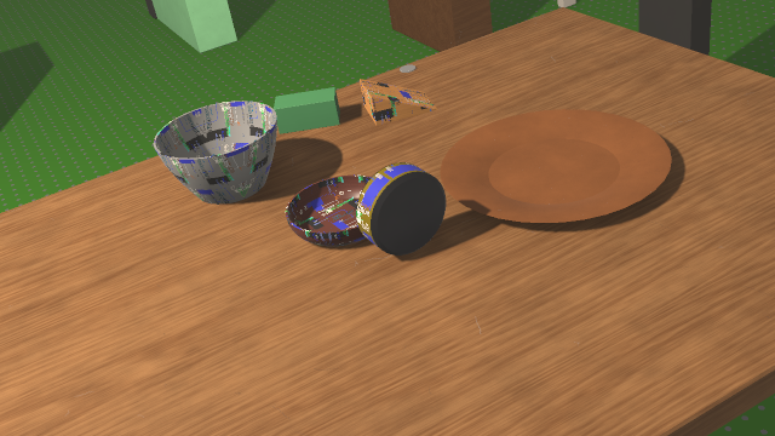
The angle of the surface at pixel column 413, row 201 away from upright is 0°.
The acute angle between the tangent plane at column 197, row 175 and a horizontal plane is 72°.
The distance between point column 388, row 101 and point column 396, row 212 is 303 mm.
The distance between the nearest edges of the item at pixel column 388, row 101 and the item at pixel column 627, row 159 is 106 mm.
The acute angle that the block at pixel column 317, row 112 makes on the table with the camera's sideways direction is 2°.
